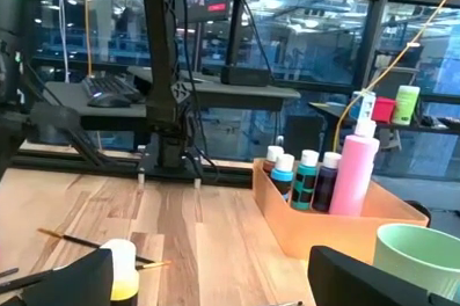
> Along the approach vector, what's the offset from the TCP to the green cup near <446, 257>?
194 mm
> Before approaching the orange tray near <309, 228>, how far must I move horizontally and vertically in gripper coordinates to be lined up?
Right by 149 mm and down by 149 mm
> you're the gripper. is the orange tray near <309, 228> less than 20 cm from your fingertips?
No
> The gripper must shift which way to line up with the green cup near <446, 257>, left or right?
Right
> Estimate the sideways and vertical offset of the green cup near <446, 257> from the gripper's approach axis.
Right by 224 mm and down by 112 mm
